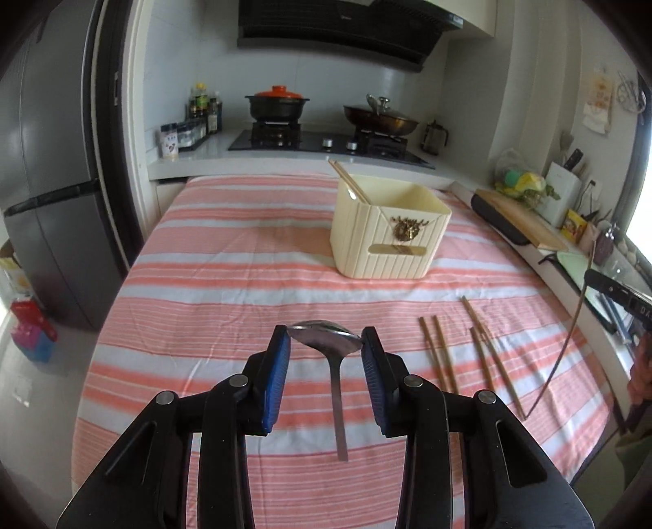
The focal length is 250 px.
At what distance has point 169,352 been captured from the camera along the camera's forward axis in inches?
9.48

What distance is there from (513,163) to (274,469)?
1198 millimetres

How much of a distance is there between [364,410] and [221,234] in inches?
14.48

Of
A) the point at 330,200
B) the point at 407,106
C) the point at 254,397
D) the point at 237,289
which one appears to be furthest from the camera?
the point at 407,106

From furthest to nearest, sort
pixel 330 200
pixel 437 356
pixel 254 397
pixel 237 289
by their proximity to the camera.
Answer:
pixel 330 200 > pixel 237 289 > pixel 437 356 > pixel 254 397

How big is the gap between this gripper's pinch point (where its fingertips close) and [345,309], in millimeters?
206

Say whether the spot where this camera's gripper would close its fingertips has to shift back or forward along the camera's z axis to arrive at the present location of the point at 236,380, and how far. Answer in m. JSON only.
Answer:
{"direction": "back", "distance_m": 0.057}

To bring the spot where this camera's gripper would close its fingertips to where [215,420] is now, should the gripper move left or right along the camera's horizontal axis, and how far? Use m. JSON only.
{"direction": "left", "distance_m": 0.029}

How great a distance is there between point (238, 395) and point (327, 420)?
18.8cm

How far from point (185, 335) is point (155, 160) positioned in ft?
2.148

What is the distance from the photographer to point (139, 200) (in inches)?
22.84

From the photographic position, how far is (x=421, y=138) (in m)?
1.213

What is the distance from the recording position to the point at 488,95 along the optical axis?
2.364 feet

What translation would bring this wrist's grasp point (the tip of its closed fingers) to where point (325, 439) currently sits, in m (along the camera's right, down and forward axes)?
(0.002, 0.127, 0.069)

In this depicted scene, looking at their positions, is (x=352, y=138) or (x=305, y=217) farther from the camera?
(x=352, y=138)

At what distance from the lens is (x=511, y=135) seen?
2.482ft

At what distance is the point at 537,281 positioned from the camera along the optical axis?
0.455 meters

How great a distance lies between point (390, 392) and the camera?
0.230ft

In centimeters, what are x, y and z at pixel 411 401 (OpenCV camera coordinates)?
(2.7, 4.1, 6.7)

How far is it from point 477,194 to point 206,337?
2.741 ft

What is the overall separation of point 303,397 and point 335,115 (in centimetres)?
125.2

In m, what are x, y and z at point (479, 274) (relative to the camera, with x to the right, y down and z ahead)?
(0.316, 0.010, 0.440)

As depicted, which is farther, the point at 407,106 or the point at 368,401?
the point at 407,106

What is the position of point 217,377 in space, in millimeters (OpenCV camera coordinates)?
(-113, 115, 233)

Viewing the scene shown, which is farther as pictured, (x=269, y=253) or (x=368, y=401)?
(x=269, y=253)

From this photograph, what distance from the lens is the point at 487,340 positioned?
31.2 cm

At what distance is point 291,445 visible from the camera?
191mm
